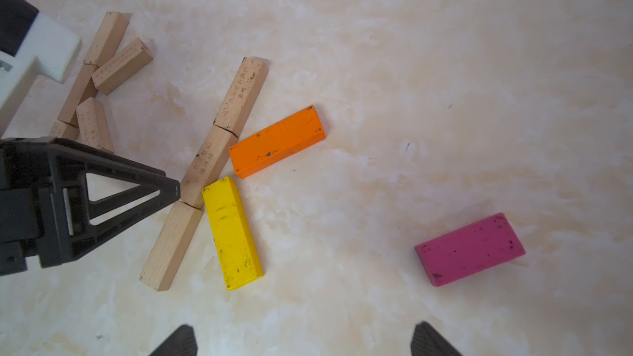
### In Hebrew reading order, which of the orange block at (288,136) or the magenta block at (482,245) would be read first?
the magenta block

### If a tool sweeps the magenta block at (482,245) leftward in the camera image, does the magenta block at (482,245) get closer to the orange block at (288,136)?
yes

